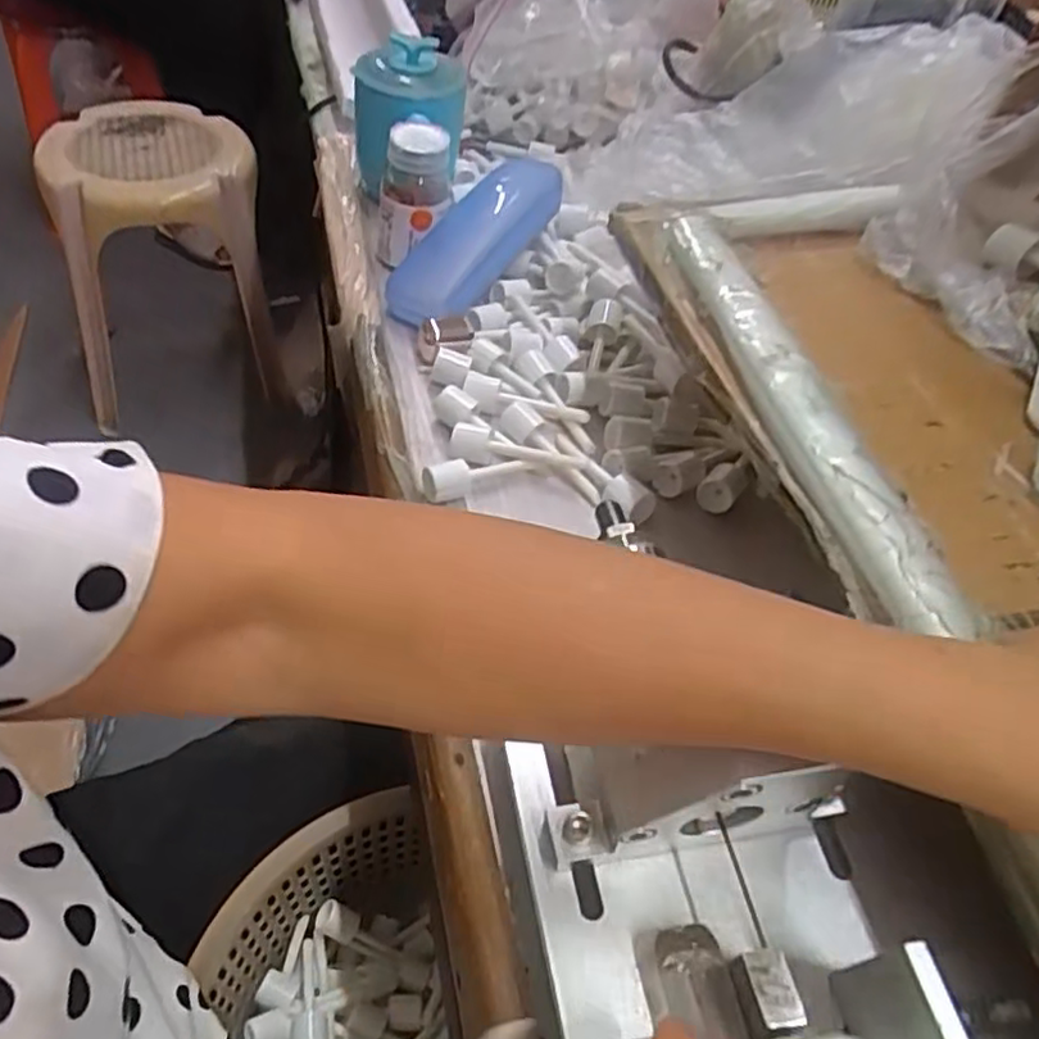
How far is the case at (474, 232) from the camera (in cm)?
51.7
